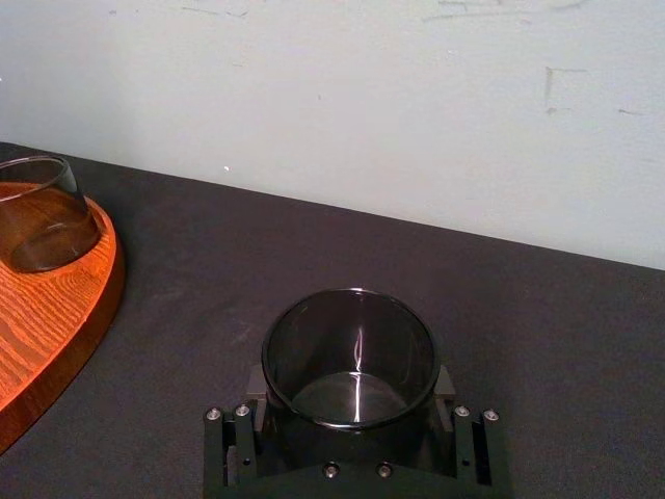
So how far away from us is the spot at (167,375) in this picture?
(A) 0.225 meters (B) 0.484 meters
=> A
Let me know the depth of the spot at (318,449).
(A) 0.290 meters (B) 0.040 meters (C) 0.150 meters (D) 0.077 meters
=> C
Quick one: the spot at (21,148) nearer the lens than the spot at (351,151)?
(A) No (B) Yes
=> A
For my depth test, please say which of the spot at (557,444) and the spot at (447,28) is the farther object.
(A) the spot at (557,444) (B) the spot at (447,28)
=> B
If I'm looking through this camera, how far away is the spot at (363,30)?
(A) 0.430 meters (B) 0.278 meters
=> B
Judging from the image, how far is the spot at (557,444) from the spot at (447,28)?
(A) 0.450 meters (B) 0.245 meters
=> B
